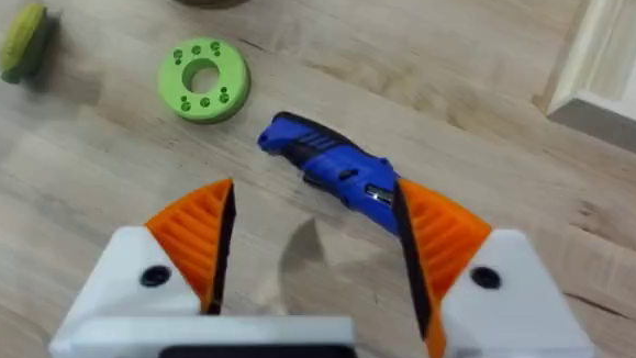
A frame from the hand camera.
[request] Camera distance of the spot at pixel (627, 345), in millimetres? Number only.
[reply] 350
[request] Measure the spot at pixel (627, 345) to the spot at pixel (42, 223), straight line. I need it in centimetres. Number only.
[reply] 54.7
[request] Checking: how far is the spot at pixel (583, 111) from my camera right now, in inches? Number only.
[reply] 14.0
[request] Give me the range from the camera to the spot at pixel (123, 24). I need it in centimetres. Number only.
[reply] 43.1
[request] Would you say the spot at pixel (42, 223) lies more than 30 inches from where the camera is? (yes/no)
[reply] No.
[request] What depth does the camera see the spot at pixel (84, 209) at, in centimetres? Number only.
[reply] 39.5
